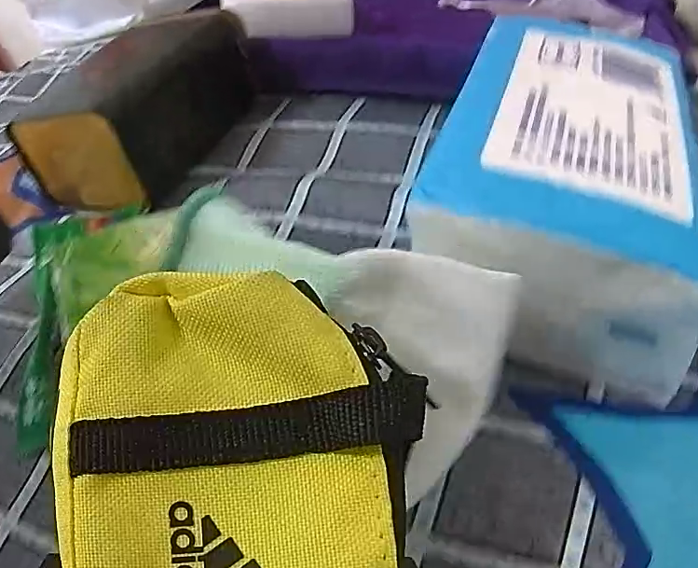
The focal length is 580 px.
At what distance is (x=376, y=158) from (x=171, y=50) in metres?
0.113

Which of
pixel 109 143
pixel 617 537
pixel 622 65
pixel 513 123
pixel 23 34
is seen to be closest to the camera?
pixel 617 537

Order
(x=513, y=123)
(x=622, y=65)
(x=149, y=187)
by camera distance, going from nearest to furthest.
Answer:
(x=513, y=123)
(x=622, y=65)
(x=149, y=187)

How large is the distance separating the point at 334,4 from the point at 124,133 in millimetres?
189

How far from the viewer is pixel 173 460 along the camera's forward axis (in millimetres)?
96

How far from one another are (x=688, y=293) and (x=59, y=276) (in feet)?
0.642

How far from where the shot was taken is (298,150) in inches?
11.20

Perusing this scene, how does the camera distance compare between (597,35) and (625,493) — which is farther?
(597,35)

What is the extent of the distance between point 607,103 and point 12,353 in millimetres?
250

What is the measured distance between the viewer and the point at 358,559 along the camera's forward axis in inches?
3.66

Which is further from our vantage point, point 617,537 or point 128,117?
point 128,117

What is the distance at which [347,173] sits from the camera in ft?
0.869

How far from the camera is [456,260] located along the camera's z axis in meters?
0.159

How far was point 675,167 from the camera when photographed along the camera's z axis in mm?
157

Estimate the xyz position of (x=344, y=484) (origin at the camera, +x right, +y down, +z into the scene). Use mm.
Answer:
(0, 36, 99)

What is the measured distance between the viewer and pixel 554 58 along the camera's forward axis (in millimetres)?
208

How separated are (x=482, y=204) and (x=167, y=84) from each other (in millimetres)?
176

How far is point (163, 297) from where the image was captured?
11.2 centimetres

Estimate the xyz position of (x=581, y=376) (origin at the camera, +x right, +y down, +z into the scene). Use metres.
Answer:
(0.076, 0.025, 0.173)

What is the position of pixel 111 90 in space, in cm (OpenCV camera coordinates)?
(-10.1, -9.3, 23.6)

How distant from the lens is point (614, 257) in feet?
0.451

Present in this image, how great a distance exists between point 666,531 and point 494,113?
13.5cm

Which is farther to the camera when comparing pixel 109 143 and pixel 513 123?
pixel 109 143
